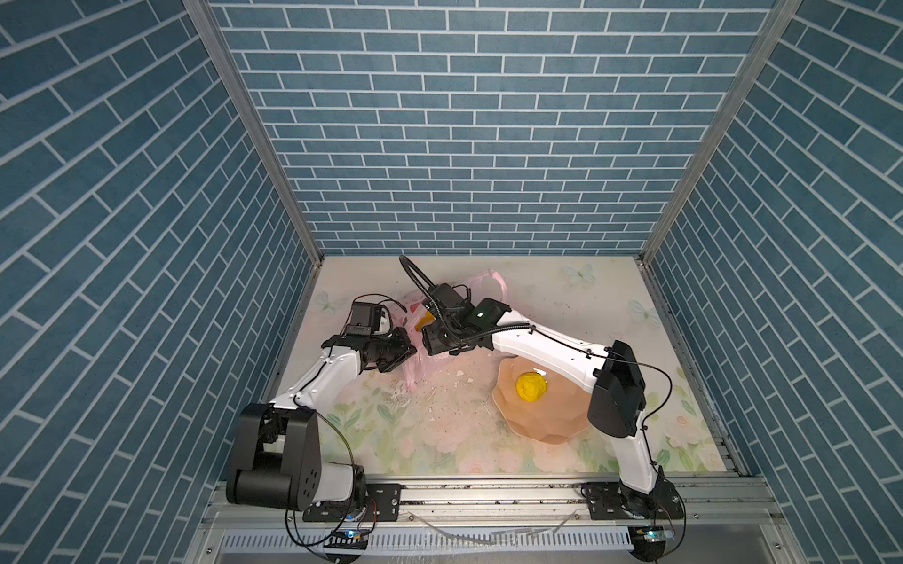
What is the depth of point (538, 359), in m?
0.560
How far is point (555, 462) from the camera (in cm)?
81.0
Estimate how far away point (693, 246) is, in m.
1.033
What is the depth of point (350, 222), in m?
1.161
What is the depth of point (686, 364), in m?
1.031
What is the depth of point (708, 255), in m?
0.963
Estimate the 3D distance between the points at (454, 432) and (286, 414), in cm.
48.3
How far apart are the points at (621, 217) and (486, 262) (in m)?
0.481
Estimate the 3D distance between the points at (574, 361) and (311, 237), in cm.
100.4
